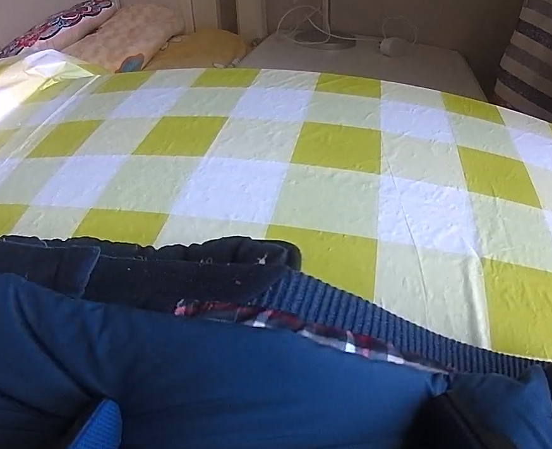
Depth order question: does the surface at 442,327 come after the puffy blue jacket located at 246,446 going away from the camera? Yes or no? yes
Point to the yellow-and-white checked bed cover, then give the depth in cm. 340,162, 24.2 cm
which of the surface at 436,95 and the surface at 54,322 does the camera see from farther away the surface at 436,95
